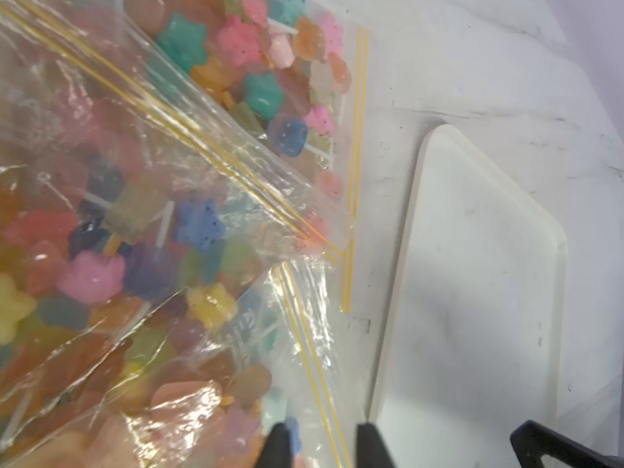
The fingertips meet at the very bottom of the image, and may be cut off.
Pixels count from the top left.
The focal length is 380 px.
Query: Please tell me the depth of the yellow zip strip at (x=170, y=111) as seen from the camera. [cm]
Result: 17 cm.
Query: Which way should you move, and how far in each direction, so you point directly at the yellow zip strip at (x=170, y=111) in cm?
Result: 7 cm left and 6 cm up.
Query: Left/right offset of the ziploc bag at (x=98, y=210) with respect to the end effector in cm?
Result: 9 cm left.
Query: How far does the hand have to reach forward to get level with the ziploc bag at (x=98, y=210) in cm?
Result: 8 cm.
